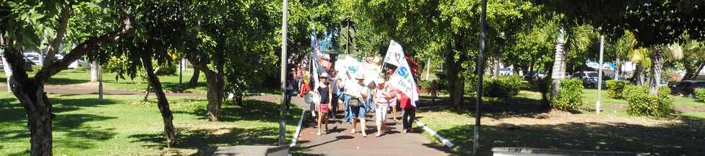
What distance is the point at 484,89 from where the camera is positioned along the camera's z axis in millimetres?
30219

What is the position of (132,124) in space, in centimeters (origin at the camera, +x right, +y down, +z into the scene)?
(-513, 109, 1378)

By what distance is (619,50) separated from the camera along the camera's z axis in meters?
42.1

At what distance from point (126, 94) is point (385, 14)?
11669 millimetres

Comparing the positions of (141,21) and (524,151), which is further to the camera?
(141,21)

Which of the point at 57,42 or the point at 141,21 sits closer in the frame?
the point at 57,42

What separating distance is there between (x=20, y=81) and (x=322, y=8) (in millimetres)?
20647

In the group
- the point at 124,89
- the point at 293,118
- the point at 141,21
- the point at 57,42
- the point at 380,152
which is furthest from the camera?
the point at 124,89

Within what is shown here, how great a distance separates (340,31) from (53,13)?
84.7 ft

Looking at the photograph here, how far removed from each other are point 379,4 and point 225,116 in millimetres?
5783

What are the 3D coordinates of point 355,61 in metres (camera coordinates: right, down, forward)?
(0.11, -0.55, 19.72)

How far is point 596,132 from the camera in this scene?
48.2 feet

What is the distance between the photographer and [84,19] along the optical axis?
21.3ft

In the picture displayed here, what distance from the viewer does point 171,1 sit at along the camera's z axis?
9273 mm

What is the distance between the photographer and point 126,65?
11.0m

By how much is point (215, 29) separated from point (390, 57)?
14.0 ft

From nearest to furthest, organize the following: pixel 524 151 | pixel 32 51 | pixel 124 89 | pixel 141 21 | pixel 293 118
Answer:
pixel 32 51 → pixel 524 151 → pixel 141 21 → pixel 293 118 → pixel 124 89

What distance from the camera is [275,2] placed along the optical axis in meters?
16.1

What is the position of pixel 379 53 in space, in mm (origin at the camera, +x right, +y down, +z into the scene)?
(1905, -1727, 41688)

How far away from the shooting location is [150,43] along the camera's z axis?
360 inches

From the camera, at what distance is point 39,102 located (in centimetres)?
650

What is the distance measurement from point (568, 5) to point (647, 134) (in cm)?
760

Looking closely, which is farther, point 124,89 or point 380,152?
point 124,89
